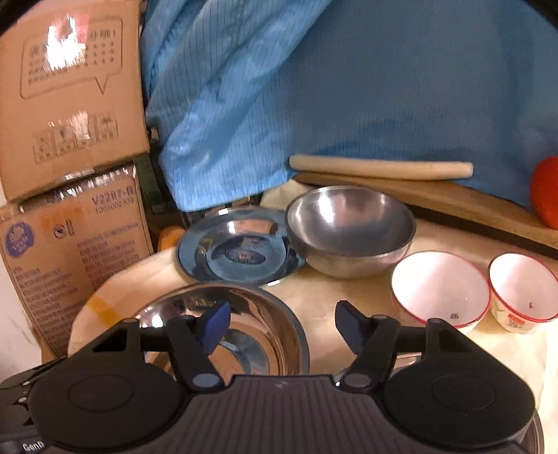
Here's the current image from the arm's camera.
From the viewpoint of this photo, the surface at (203, 219) is 324 millimetres away.
The distance from the camera to the surface at (127, 267) comes out to 263 millimetres.
The actual distance between the surface at (491, 214) and the steel bowl at (350, 230) is close to 156 millimetres.
The distance from the camera to the steel bowl at (350, 230) is 270 millimetres.
The picture puts the surface at (491, 214) at a depth of 190 millimetres.
The surface at (358, 231) lies at roughly 265 millimetres from the camera.
